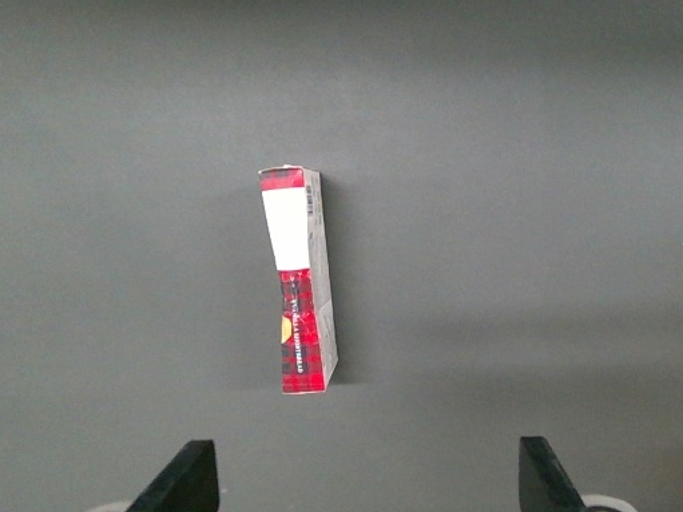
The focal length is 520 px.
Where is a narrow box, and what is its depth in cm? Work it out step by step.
Pixel: (300, 278)
Edge pixels: (288, 167), (313, 392)
Apparent size = sqrt((313 - 288)^2 + (392 - 167)^2) = 226 px
True size: about 20.7 cm
Distance from the camera = focal length * true size / apparent size = 520 * 20.7 / 226 = 47.6 cm
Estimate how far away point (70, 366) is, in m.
0.557
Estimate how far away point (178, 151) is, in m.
0.519
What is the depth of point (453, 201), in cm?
53.0
